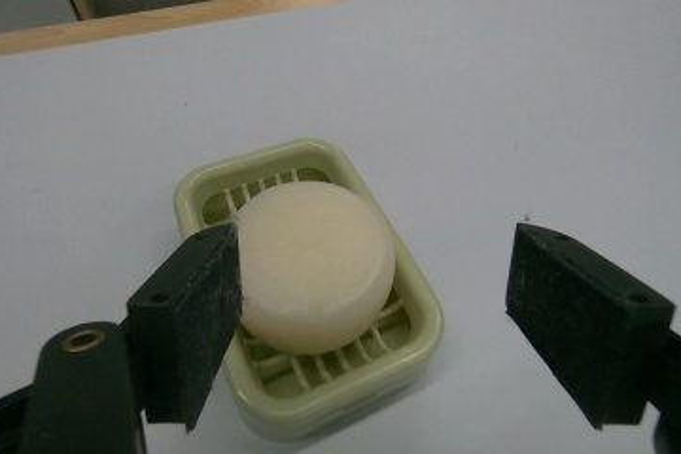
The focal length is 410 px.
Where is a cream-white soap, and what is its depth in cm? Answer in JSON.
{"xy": [314, 263], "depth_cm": 14.9}
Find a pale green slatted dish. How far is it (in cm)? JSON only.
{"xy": [422, 320], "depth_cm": 16.0}
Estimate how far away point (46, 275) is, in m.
0.192
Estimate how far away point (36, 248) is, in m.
0.200
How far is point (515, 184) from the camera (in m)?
0.243
